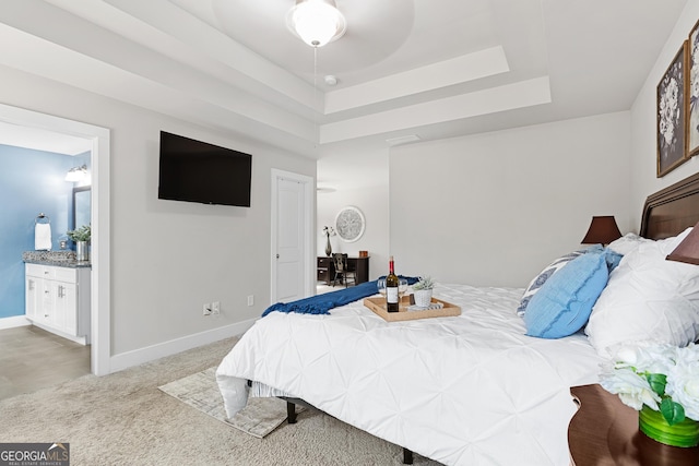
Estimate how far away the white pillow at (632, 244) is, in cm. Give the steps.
Edge pixels: (606, 246), (653, 241)
Real size ≈ 28.6 cm
Apparent size = sqrt((653 - 606)^2 + (246 - 241)^2) = 47 px
Focal length ≈ 350 px
Depth = focal length * real size / apparent size = 350 * 28.6 / 47 = 213.0 cm
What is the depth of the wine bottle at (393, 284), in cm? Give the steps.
Edge pixels: (391, 256), (393, 312)
Real size ≈ 31.7 cm
Apparent size = sqrt((393 - 391)^2 + (312 - 256)^2) = 56 px
Depth = focal length * real size / apparent size = 350 * 31.7 / 56 = 198.1 cm
